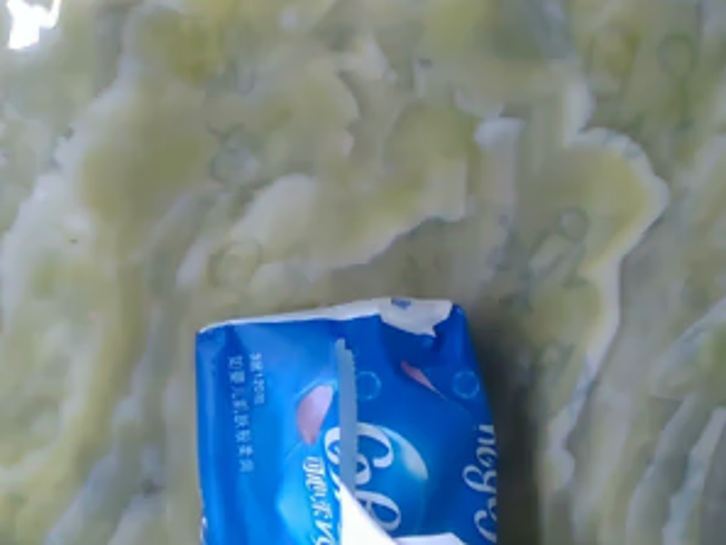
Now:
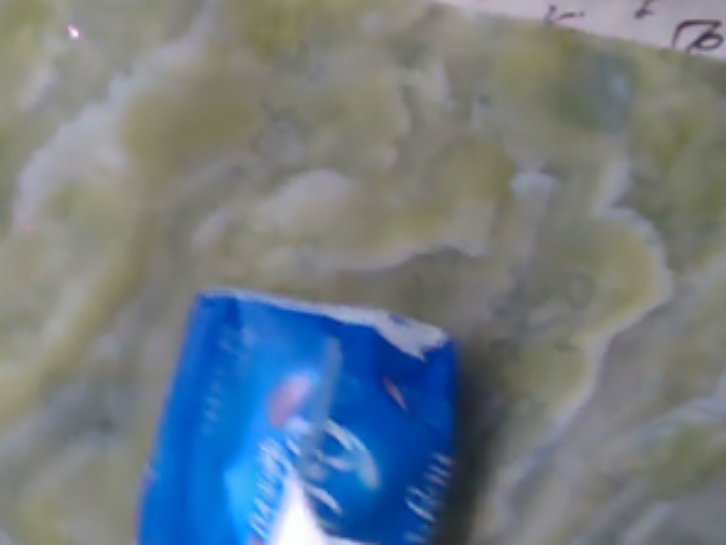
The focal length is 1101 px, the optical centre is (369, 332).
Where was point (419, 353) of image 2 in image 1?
[428, 329]
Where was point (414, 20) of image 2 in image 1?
[332, 4]
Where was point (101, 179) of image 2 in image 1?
[74, 247]
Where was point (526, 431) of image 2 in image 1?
[561, 376]
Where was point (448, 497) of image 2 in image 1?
[501, 464]
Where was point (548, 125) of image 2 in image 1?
[497, 69]
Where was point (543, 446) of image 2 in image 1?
[582, 386]
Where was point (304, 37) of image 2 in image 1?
[232, 53]
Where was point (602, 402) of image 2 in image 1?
[628, 326]
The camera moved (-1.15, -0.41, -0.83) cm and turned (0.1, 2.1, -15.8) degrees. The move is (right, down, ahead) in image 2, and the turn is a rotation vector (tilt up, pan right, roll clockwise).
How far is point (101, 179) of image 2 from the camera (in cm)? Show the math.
Same point in image 1: (74, 247)
Lens distortion: small
Without the rotation = (74, 247) rotated by (-0.1, -2.1, 15.8) degrees = (65, 165)
Disparity in x = 65 - 101 = -36 px
Pixels from centre = 65 - 369 = -304 px
Depth = (focal length * move right - pixels from centre * move ahead) / disparity = (1101 * (-1.15) - (-304) * (-0.83)) / (-36) = (-1266.15 - 252.32) / (-36) = -1518.47 / (-36) = 42.2 cm
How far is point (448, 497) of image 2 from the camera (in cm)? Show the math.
Same point in image 1: (501, 464)
Lens distortion: small
Without the rotation = (501, 464) rotated by (-0.1, -2.1, 15.8) degrees = (420, 491)
Disparity in x = 420 - 448 = -28 px
Pixels from centre = 420 - 369 = 51 px
Depth = (focal length * move right - pixels from centre * move ahead) / disparity = (1101 * (-1.15) - 51 * (-0.83)) / (-28) = (-1266.15 - (-42.33)) / (-28) = -1223.82 / (-28) = 43.7 cm
